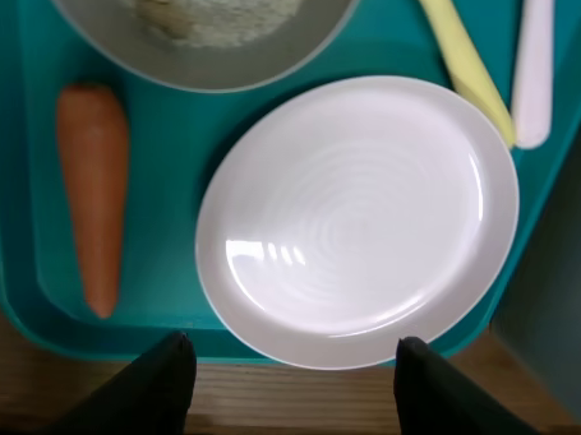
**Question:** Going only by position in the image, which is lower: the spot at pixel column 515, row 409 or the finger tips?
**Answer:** the spot at pixel column 515, row 409

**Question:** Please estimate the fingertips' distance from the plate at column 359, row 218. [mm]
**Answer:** 158

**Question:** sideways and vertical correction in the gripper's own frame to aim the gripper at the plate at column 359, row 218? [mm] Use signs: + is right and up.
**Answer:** 38, -42

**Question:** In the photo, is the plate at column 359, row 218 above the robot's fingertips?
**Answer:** yes

